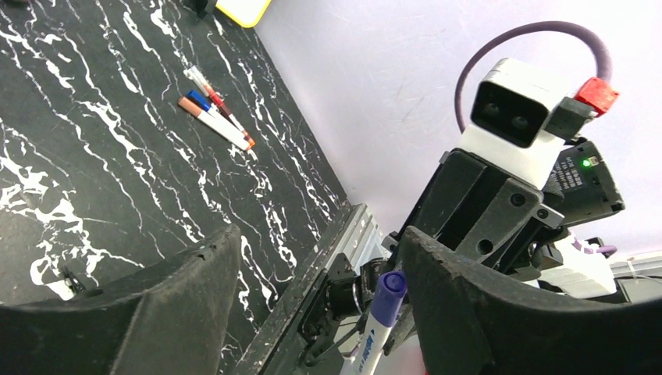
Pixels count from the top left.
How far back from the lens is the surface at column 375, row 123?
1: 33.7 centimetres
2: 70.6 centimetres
2: 70.6 centimetres
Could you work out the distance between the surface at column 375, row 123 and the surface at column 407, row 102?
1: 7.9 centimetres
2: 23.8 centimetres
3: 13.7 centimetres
1: 7.9 centimetres
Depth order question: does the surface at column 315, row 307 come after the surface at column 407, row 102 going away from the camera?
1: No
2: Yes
1: No
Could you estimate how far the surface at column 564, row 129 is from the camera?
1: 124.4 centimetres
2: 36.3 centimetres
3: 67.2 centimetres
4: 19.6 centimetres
4: 19.6 centimetres
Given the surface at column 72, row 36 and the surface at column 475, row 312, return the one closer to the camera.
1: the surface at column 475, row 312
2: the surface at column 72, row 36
1: the surface at column 475, row 312
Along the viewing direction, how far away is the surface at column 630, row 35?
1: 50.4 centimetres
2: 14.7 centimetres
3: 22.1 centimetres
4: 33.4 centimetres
1: 50.4 centimetres
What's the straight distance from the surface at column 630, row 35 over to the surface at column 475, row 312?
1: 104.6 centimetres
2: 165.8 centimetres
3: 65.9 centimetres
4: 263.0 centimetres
3: 65.9 centimetres
